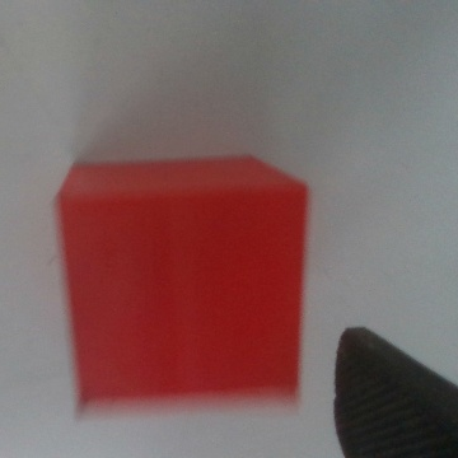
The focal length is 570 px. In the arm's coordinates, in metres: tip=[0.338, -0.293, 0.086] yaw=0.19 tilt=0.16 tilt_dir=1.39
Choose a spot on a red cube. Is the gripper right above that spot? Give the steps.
Red cube: at (178, 286)
Where the gripper would land: (156, 327)
Offset right in the image ≈ 0.006 m
Offset up in the image ≈ 0.010 m
Image right, in the arm's axes = (cos(yaw), sin(yaw)) = (cos(0.19), sin(0.19)) = (0.982, 0.189)
Image up, in the arm's axes = (-sin(yaw), cos(yaw)) = (-0.189, 0.982)
Move = offset right × image right + offset up × image up = 0.006 × (0.982, 0.189) + 0.010 × (-0.189, 0.982) = (0.004, 0.011) m
Target = tip + move = (0.338, -0.293) + (0.004, 0.011) = (0.342, -0.282) m
Distance to move = √(0.004² + 0.011²) = 0.012 m
Lined up (within 0.02 m)? 0.012 < 0.02, so yes
